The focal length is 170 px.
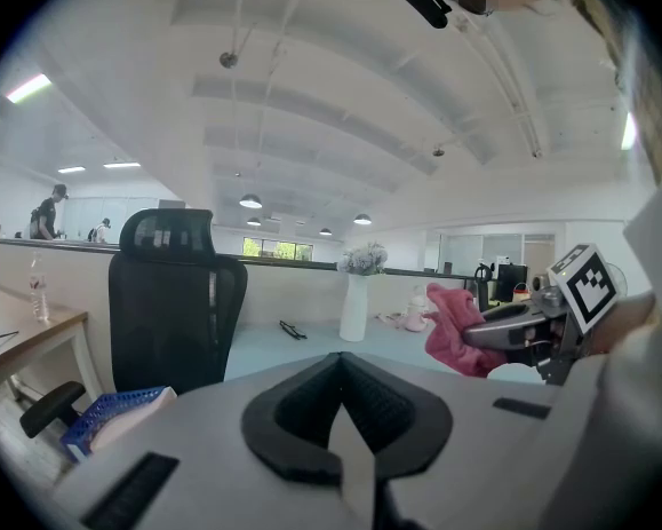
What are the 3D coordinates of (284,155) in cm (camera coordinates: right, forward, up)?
(-108.6, 349.3, 250.6)

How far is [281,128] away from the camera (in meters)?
2.84

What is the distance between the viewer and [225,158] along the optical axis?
3.40m

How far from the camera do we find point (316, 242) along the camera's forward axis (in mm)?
5703

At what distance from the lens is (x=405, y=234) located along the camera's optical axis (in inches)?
164.89

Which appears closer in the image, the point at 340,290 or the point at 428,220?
the point at 340,290

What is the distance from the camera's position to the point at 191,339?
0.40 meters

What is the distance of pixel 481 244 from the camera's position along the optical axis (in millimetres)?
3272

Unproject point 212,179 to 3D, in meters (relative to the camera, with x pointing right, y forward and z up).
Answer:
(-3.375, 4.059, 2.413)

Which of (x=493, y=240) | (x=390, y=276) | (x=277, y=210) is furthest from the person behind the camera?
(x=277, y=210)

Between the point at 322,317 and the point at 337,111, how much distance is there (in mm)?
3399

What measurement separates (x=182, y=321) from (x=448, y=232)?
4.89m

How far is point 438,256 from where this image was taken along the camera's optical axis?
152.38 inches

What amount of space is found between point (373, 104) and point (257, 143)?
245.6 centimetres

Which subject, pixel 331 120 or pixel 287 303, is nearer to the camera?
pixel 287 303

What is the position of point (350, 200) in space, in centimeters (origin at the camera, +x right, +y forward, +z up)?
(57.1, 492.9, 191.2)

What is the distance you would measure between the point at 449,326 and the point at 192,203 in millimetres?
5490

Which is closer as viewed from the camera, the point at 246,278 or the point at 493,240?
the point at 246,278

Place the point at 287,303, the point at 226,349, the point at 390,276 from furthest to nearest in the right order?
the point at 390,276 → the point at 287,303 → the point at 226,349

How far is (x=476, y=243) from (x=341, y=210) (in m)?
3.96

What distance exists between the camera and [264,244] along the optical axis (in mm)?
5459

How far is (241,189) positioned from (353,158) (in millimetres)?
3294

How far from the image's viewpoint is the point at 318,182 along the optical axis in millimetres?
4324
